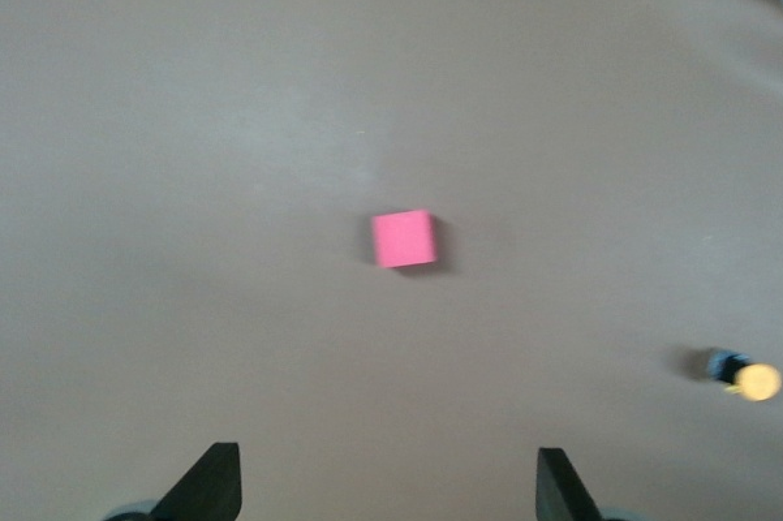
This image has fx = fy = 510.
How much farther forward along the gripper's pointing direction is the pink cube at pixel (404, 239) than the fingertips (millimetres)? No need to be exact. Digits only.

418

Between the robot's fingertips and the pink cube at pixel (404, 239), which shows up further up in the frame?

the pink cube at pixel (404, 239)

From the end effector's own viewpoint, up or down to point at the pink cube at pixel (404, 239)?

up

